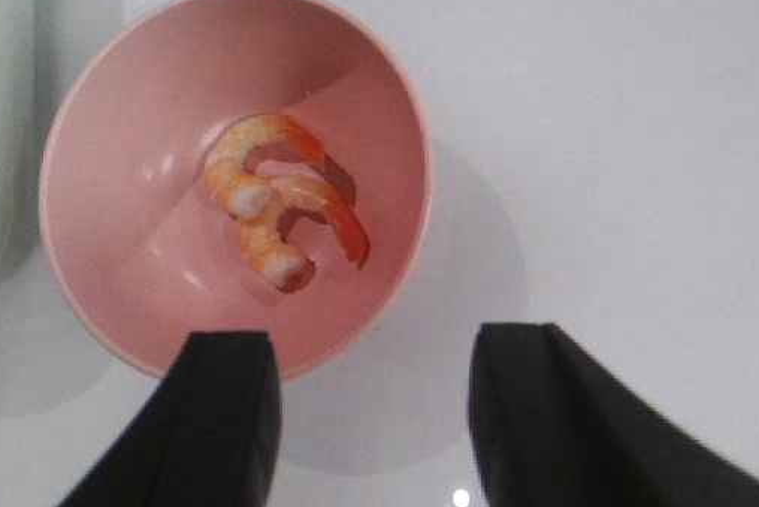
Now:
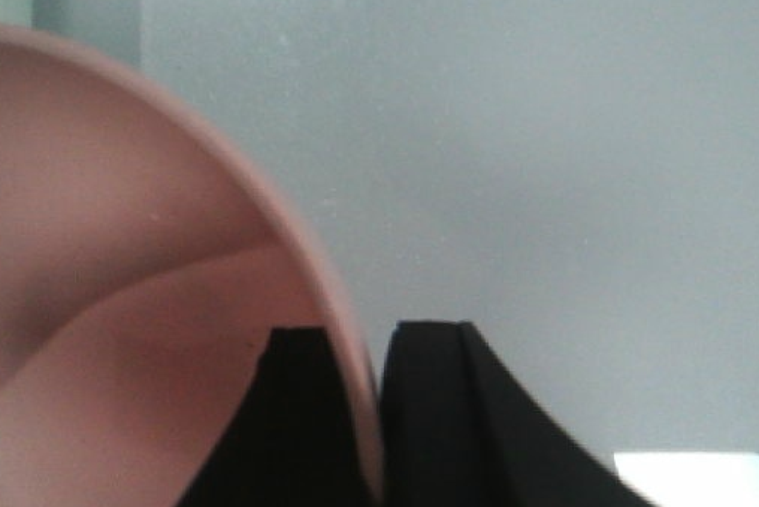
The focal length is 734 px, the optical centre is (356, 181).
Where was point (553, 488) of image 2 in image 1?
on the gripper
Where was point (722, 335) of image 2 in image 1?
[603, 252]
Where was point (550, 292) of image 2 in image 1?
[468, 226]
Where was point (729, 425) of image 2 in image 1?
[612, 322]
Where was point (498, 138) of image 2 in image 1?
[423, 104]
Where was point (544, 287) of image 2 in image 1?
[463, 222]
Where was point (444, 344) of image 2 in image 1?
on the gripper
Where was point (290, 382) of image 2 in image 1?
on the gripper
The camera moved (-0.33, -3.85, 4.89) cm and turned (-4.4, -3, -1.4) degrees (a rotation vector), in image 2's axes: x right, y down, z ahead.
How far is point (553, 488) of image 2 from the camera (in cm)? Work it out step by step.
Match in image 1: it moves with the camera, so can't triangulate
Depth: about 7.4 cm
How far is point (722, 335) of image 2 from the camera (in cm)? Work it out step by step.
Match in image 1: (603, 252)
Lens distortion: small
Corrected for the turn = (603, 252) rotated by (4.4, 3, 1.4) degrees = (644, 203)
Parallax in y = 203 - 335 = -132 px
Pixels from centre = 203 - 181 = 22 px
Depth = (focal length * move down - pixels from centre * move ahead) / parallax = (734 * (-3.85) - 22 * 4.89) / (-132) = (-2825.9 - 107.58) / (-132) = -2933.48 / (-132) = 22.2 cm
